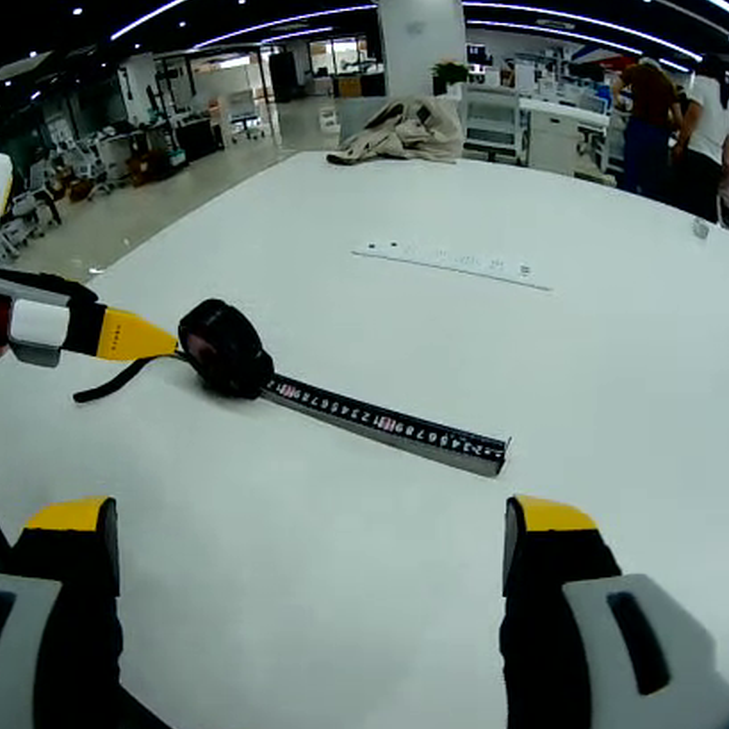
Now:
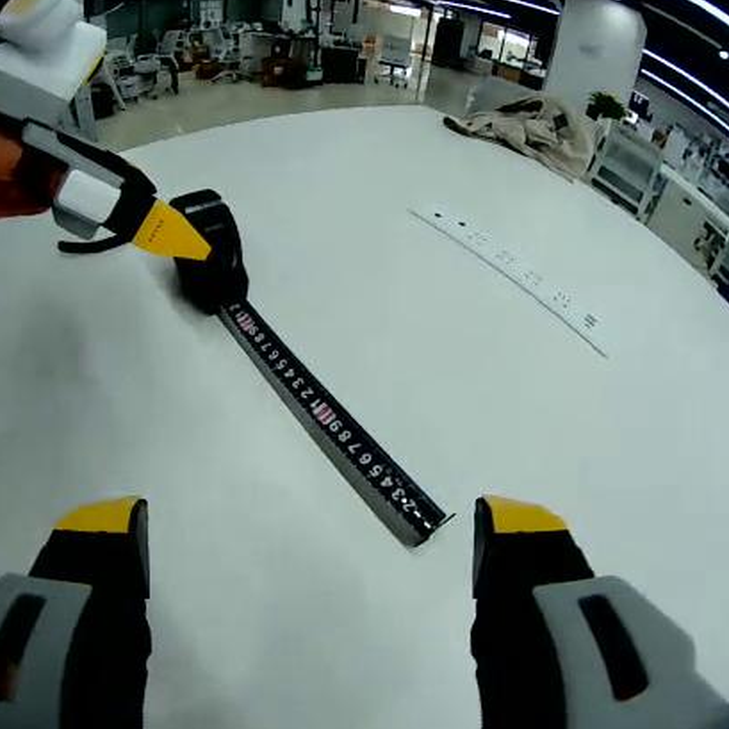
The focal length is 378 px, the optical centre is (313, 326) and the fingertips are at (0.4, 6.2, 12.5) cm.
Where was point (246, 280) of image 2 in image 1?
[270, 359]
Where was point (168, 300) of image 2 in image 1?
[208, 402]
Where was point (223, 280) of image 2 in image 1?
[255, 366]
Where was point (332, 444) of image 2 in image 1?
[406, 439]
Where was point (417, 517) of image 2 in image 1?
[487, 453]
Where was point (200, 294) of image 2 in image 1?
[237, 386]
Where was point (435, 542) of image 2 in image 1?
[508, 464]
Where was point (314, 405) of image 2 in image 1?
[376, 422]
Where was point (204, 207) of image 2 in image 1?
[217, 315]
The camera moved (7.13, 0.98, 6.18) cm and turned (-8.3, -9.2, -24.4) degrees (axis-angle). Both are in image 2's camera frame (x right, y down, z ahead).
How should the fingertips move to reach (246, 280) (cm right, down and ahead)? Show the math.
Match in image 1: (270, 359)
Lens distortion: small
With the camera's turn undone = (270, 359) rotated by (8.3, 9.2, 24.4) degrees = (331, 298)
Disparity in x = 331 − 246 = 85 px
Pixels from centre = 331 − 313 = 18 px
Depth = (focal length × move right − pixels from centre × move ahead) ÷ disparity = (378 × 7.13 − 18 × 6.18) ÷ 85 = (2695.14 − 111.24) ÷ 85 = 2583.9 ÷ 85 = 30.4 cm
Right of the camera = (x − centre x) × depth ÷ focal length = (246 − 313) × 30.4 ÷ 378 = -5.4 cm
Down from the camera = (y − centre y) × depth ÷ focal length = (280 − 326) × 30.4 ÷ 378 = -3.7 cm
From the fingertips = (right, down, depth) − fingertips = (-5.4, -3.7, 30.4) − (0.4, 6.2, 12.5) = (-5.8, -9.9, 17.9) cm
If I closed now, would that point be between the fingertips? no
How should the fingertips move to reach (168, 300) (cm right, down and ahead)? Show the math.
Match in image 1: (208, 402)
Lens distortion: small
With the camera's turn undone = (208, 402) rotated by (8.3, 9.2, 24.4) degrees = (261, 311)
Disparity in x = 261 − 168 = 93 px
Pixels from centre = 261 − 313 = -52 px
Depth = (focal length × move right − pixels from centre × move ahead) ÷ disparity = (378 × 7.13 − (-52) × 6.18) ÷ 93 = (2695.14 − (-321.36)) ÷ 93 = 3016.5 ÷ 93 = 32.4 cm
Right of the camera ≈ -13.2 cm
Down from the camera ≈ -2.4 cm
From the fingertips = (right, down, depth) − fingertips = (-13.2, -2.4, 32.4) − (0.4, 6.2, 12.5) = (-13.6, -8.6, 19.9) cm
If I closed now, would that point be between the fingertips? no
